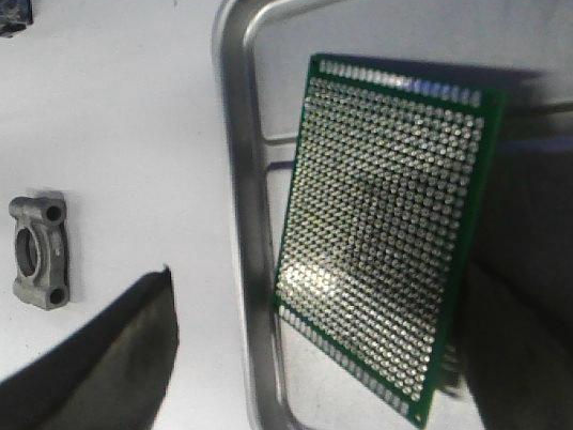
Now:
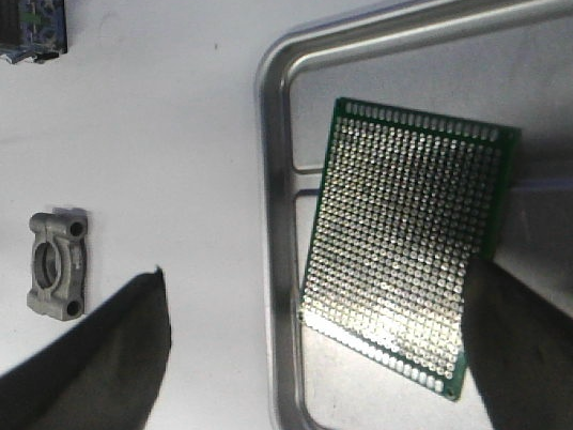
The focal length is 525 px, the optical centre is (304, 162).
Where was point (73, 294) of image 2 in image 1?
[55, 282]
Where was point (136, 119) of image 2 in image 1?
[102, 91]
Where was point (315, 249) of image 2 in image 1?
[288, 231]
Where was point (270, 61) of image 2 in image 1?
[227, 14]
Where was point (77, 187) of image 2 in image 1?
[53, 169]
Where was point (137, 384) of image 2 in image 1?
on the gripper
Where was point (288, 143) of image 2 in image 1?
[254, 110]
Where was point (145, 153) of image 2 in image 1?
[114, 129]
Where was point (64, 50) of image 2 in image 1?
[30, 21]
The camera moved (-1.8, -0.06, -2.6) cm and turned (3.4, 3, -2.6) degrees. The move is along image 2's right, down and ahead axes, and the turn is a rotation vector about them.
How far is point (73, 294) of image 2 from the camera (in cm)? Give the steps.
Same point in image 1: (55, 282)
Lens distortion: small
Without the rotation = (55, 282) rotated by (-3.4, -3, 2.6) degrees = (10, 306)
Disparity in x = 10 − 73 = -63 px
Pixels from centre = 10 − 304 = -294 px
Depth = (focal length × move right − pixels from centre × move ahead) ÷ disparity = (525 × (-1.8) − (-294) × (-2.6)) ÷ (-63) = (-945 − 764.4) ÷ (-63) = -1709.4 ÷ (-63) = 27.1 cm
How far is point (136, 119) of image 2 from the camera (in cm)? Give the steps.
Same point in image 1: (102, 91)
Lens distortion: small
Without the rotation = (102, 91) rotated by (-3.4, -3, 2.6) degrees = (74, 111)
Disparity in x = 74 − 136 = -62 px
Pixels from centre = 74 − 304 = -230 px
Depth = (focal length × move right − pixels from centre × move ahead) ÷ disparity = (525 × (-1.8) − (-230) × (-2.6)) ÷ (-62) = (-945 − 598) ÷ (-62) = -1543 ÷ (-62) = 24.9 cm
